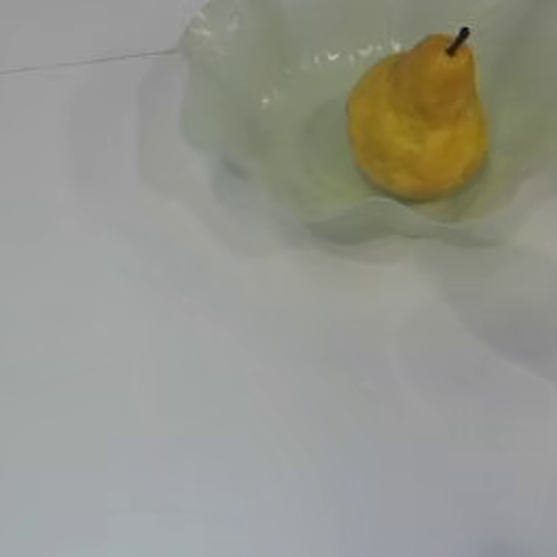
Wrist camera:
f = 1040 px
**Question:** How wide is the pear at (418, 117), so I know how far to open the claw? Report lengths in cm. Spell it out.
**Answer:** Six centimetres.

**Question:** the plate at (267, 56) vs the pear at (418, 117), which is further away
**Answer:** The plate.

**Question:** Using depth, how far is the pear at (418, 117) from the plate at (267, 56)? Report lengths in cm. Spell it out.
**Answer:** Twelve centimetres.

